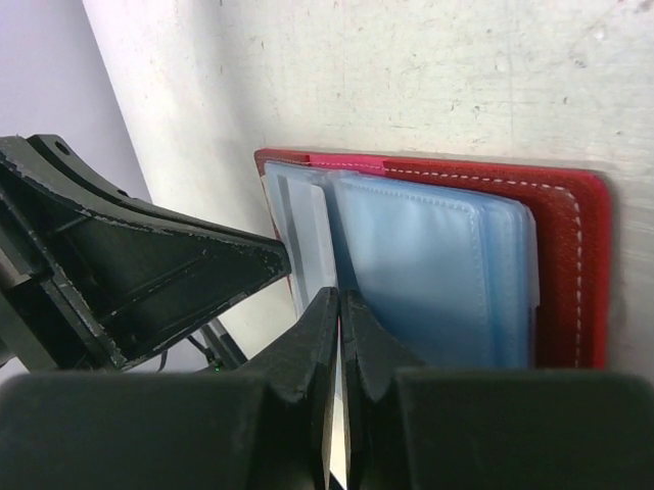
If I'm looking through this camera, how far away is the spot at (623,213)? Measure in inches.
approximately 2.8 inches
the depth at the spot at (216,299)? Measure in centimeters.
approximately 20.0 centimeters
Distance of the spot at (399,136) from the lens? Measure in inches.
approximately 4.5 inches
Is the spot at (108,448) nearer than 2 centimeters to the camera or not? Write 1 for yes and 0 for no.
0
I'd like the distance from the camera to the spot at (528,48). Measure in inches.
approximately 3.0 inches
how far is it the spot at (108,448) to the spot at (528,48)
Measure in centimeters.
approximately 8.2 centimeters
